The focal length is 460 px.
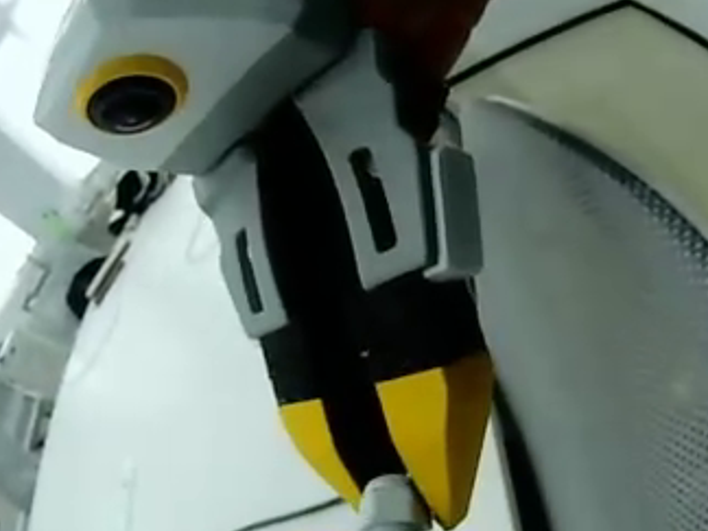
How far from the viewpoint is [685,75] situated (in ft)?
4.492

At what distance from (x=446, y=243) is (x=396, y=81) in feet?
0.135

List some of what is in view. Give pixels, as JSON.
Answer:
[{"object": "small white cable gland", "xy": [394, 527]}]

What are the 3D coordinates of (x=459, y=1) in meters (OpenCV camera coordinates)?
(0.035, -0.097, 0.145)

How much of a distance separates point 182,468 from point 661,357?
0.595 meters

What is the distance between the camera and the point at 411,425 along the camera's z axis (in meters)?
0.104

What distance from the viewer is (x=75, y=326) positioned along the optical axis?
1472 mm

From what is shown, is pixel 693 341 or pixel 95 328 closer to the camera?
pixel 693 341

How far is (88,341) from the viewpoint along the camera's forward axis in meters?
1.146

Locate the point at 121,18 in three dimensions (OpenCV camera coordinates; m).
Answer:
(-0.047, -0.051, 0.075)

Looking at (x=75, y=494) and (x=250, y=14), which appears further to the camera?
(x=75, y=494)

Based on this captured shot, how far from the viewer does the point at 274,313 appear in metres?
0.133

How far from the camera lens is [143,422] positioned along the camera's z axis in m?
0.690

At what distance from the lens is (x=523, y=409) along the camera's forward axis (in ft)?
1.056

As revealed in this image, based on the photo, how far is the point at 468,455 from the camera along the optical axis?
0.104 meters

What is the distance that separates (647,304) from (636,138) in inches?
61.30

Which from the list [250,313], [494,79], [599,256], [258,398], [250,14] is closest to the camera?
[250,14]

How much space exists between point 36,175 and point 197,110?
3.149 meters
